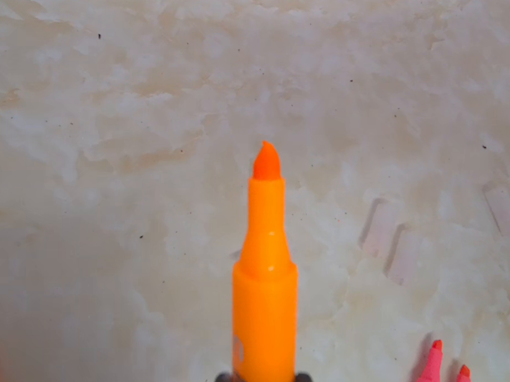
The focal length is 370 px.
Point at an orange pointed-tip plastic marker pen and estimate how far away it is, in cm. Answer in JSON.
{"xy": [265, 270], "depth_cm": 7.8}
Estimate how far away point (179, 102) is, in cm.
26.7
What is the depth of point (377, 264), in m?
0.260
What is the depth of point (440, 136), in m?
0.320
